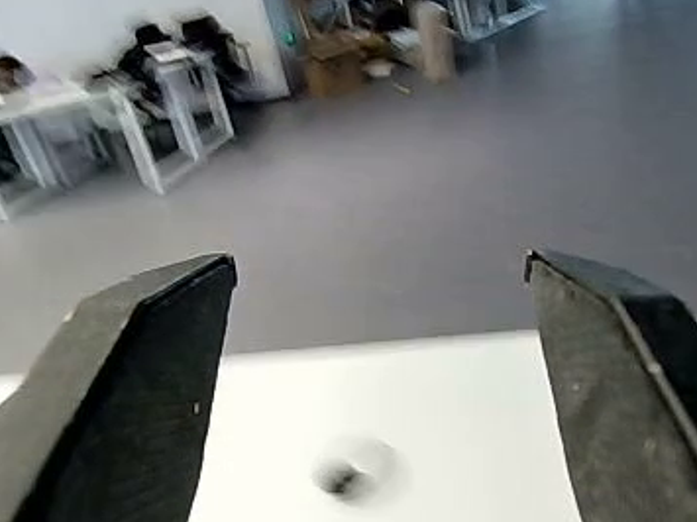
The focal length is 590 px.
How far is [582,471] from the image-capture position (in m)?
0.081

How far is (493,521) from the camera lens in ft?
1.164

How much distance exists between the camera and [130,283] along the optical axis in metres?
0.082

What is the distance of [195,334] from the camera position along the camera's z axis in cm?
8.6

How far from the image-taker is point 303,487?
41.5cm

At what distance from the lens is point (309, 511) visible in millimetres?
395

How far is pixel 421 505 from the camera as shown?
0.378 meters

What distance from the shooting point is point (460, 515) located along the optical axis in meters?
0.365

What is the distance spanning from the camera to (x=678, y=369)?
6.1 cm
